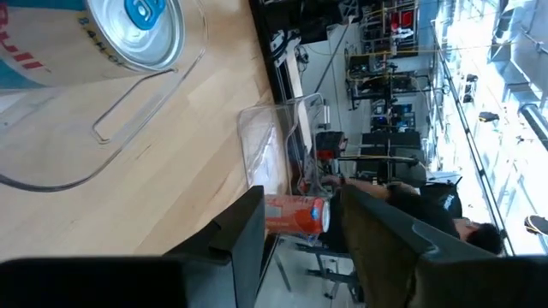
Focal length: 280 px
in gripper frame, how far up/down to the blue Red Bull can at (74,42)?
5.9 centimeters up
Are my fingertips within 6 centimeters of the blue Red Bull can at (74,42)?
no
